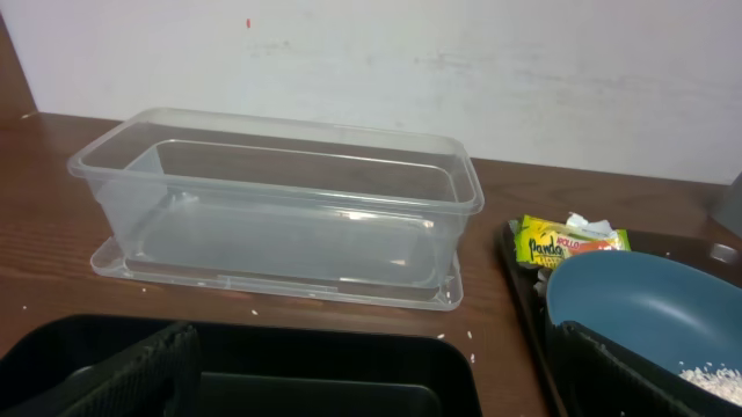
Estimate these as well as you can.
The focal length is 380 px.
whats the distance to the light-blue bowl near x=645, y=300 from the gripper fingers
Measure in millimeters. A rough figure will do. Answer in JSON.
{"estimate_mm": 348}
